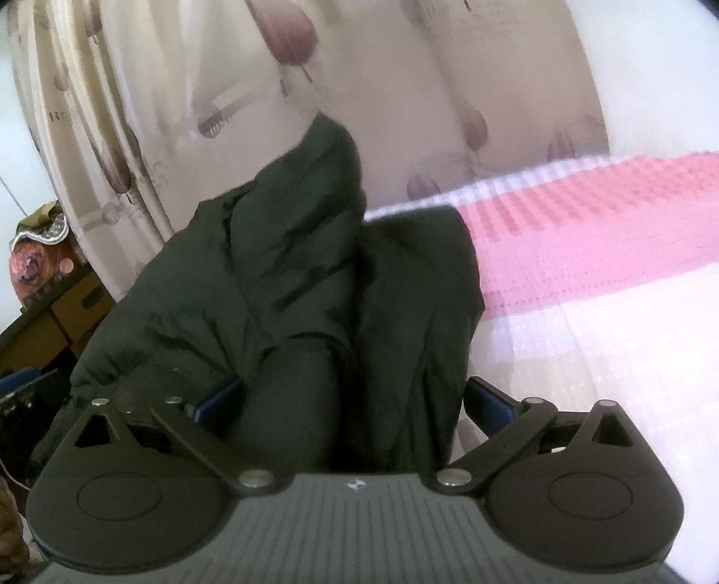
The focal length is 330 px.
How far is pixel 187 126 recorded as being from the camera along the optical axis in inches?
24.21

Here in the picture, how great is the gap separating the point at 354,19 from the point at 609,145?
0.49 meters

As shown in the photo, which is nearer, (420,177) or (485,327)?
(485,327)

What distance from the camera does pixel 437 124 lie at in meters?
0.49

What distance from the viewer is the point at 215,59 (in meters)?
0.52

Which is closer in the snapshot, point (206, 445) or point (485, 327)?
point (206, 445)

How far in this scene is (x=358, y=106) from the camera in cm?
50.9

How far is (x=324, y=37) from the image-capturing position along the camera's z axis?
1.429 feet

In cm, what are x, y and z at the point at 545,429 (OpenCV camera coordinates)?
(4.7, 3.2, 7.3)

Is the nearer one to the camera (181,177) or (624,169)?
(624,169)

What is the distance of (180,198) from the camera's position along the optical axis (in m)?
0.70

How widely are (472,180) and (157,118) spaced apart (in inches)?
28.05

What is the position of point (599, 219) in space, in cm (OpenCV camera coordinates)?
(24.9, -8.9, 28.1)

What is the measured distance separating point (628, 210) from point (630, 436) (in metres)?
0.33

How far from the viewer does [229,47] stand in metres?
0.50

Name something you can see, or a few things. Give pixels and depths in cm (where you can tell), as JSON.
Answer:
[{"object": "jacket", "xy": [287, 287]}, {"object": "bedspread", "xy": [606, 278], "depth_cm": 21.3}]

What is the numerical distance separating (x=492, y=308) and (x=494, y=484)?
21.5cm

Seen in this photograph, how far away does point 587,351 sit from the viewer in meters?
0.17
